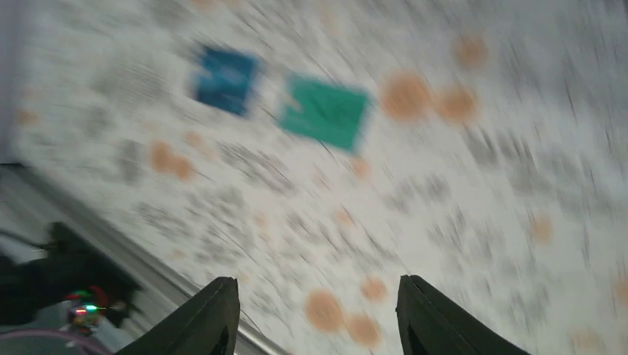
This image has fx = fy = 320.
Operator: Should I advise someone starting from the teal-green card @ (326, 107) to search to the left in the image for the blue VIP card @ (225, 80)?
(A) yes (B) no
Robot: A
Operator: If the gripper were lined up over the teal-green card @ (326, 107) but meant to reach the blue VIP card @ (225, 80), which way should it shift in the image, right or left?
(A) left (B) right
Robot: A
